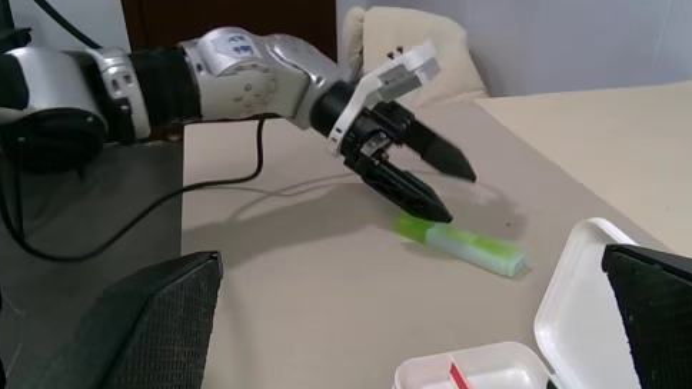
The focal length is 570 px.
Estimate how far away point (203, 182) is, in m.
0.54
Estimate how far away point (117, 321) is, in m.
0.07
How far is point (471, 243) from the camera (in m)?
0.44
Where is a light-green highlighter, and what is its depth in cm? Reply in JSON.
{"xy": [502, 258], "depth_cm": 42.1}
